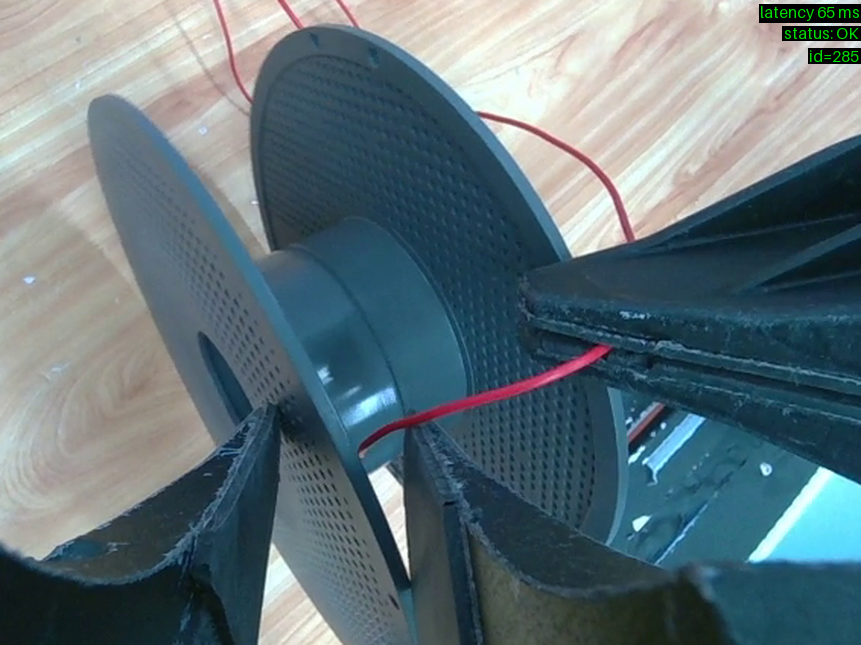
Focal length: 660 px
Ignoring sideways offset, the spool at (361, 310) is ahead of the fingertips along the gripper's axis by 1.4 inches.
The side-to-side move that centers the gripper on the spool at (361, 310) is 0.2 inches to the right.
